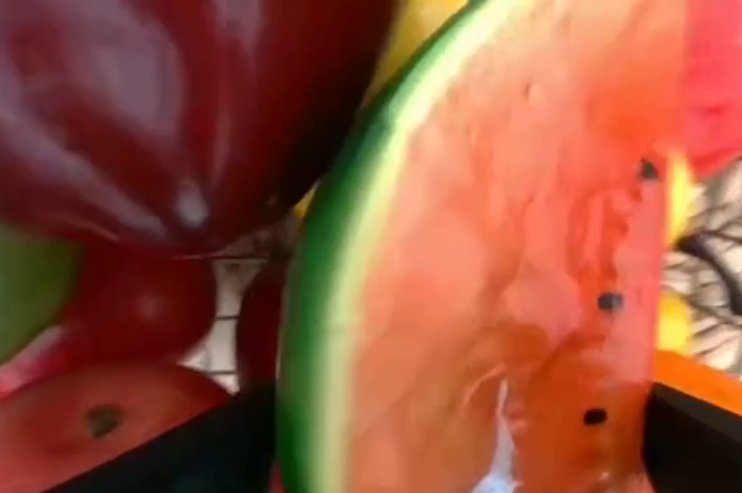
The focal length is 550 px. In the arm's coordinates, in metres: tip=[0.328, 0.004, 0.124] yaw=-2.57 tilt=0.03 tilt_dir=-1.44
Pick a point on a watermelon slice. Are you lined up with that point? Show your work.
Watermelon slice: at (485, 338)
Going straight down, the gripper lands at: (467, 398)
Gap right in the image ≈ -0.001 m
Gap up in the image ≈ 0.024 m
Image right, in the arm's axes = (cos(yaw), sin(yaw)) = (cos(-2.57), sin(-2.57)) = (-0.841, -0.541)
Image up, in the arm's axes = (-sin(yaw), cos(yaw)) = (0.541, -0.841)
Move = gap right × image right + gap up × image up = -0.001 × (-0.841, -0.541) + 0.024 × (0.541, -0.841) = (0.014, -0.020) m
Goal = tip + move = (0.328, 0.004) + (0.014, -0.020) = (0.342, -0.016) m
Distance to move = √(0.014² + (-0.020)²) = 0.024 m
Lined up (within 0.02 m)? 0.024 ≥ 0.02, so no
